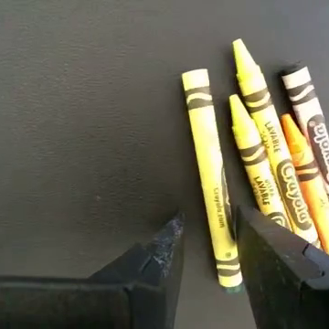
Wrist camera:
**longest dimension the yellow crayon @ (210, 183)
A) 3.9 centimetres B) 11.4 centimetres C) 5.6 centimetres D) 8.0 centimetres**
D

**Let me know the depth of the yellow crayon @ (210, 183).
A) 10.1 centimetres B) 4.6 centimetres C) 2.1 centimetres**
A

